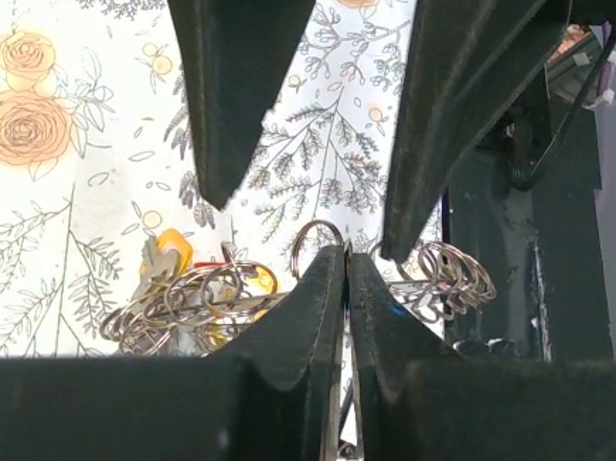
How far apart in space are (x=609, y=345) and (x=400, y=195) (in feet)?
0.991

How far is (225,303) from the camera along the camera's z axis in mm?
290

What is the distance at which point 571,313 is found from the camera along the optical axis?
0.349 metres

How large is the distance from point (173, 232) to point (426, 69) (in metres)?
0.209

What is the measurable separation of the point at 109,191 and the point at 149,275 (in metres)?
0.047

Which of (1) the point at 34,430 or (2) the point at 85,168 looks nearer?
(1) the point at 34,430

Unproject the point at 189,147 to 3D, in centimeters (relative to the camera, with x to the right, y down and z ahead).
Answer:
(-6.4, -4.5, 30.5)

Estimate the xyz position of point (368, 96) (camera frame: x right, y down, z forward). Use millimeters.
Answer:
(39, -85, 345)

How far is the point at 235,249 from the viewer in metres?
0.299

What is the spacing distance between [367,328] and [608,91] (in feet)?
1.316

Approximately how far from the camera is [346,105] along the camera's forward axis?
1.112 feet

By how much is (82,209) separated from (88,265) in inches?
1.09

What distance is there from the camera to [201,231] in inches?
11.68

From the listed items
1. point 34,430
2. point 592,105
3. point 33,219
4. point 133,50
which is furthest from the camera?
point 592,105

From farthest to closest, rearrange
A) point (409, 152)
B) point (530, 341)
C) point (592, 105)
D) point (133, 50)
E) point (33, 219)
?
1. point (592, 105)
2. point (530, 341)
3. point (133, 50)
4. point (33, 219)
5. point (409, 152)

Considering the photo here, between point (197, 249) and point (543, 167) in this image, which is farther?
point (543, 167)

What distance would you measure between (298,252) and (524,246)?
15.5 cm

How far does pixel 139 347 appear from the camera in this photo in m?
0.276

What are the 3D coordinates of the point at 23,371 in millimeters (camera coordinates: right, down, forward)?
(-17, 8, 35)

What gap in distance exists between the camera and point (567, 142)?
0.382m

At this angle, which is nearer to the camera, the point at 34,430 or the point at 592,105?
the point at 34,430

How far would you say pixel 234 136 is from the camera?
0.146 meters

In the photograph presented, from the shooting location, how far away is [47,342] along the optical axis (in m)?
0.266
